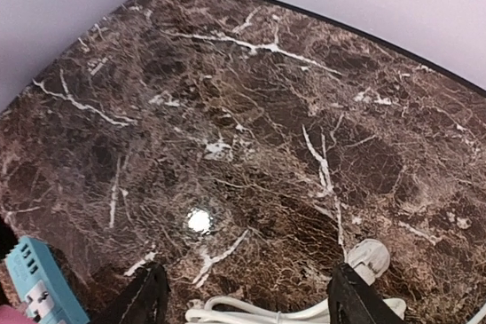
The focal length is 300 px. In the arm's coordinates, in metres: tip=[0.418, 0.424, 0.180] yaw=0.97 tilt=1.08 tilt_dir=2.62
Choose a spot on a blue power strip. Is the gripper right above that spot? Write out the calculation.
Blue power strip: pixel (42, 288)
Spot straight below the gripper: (278, 300)
Offset right in the image ≈ -0.227 m
Offset up in the image ≈ -0.014 m, ignoring height (the point only appears above the landing spot because of the viewpoint)
Image right, in the arm's axes = (cos(yaw), sin(yaw)) = (cos(0.97), sin(0.97)) = (0.565, 0.825)
Image up, in the arm's axes = (-sin(yaw), cos(yaw)) = (-0.825, 0.565)
Move = offset right * image right + offset up * image up = -0.227 * (0.565, 0.825) + (-0.014) * (-0.825, 0.565) = (-0.117, -0.195) m
Target = tip + move = (0.418, 0.424) + (-0.117, -0.195) = (0.301, 0.229) m
Distance to move = sqrt((-0.117)^2 + (-0.195)^2) = 0.227 m
Lined up (within 0.02 m)? 0.227 >= 0.02, so no
